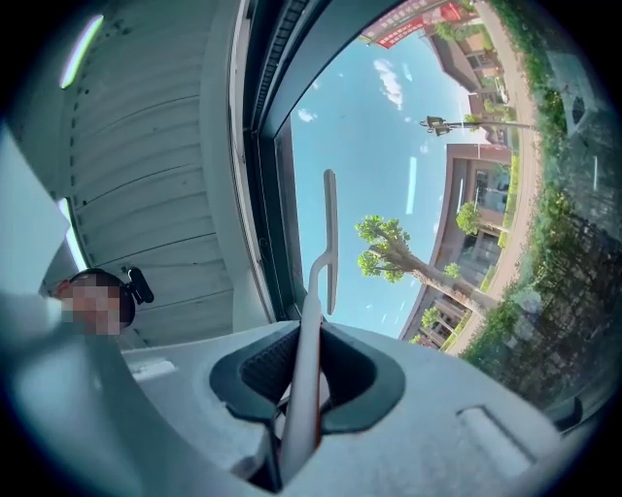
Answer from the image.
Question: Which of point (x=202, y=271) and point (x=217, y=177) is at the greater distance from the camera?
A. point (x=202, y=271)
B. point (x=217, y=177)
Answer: A.

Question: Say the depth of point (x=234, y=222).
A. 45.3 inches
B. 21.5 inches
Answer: A.

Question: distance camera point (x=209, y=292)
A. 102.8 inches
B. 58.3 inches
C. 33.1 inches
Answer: B.

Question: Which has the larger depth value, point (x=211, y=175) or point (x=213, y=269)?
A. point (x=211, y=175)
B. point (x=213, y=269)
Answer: B.

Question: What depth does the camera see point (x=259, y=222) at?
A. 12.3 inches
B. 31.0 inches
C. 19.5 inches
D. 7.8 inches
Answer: C.

